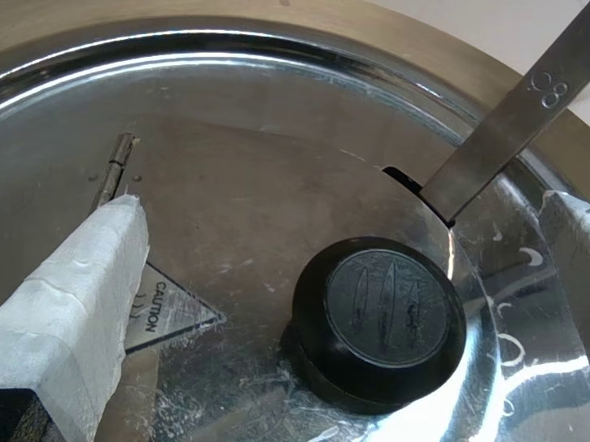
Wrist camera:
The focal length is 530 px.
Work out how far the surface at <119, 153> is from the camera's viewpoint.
0.182 m

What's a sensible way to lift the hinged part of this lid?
By the black knob

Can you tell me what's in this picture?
A shiny round metal lid with a hinged section, a black knob and a caution label, with a metal handle sticking out through a notch and white-wrapped gripper fingers at the edges.

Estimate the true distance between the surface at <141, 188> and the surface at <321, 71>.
0.090 m

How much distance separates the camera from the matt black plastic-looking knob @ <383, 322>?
0.132 m

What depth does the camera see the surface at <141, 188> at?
0.175 m

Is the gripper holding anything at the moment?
Nothing that I can see

